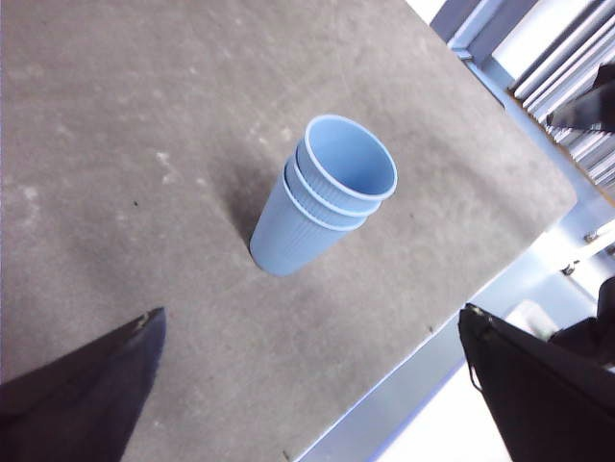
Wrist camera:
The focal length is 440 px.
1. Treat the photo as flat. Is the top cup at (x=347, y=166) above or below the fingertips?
Above.
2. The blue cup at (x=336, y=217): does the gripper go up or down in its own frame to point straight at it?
Down.
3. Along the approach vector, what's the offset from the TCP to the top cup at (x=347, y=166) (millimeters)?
Approximately 264 millimetres.
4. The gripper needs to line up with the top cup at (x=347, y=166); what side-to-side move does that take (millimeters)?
29 millimetres to the right.
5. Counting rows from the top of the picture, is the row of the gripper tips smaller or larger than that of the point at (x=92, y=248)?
Larger.
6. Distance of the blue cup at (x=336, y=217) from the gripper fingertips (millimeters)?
Approximately 203 millimetres.
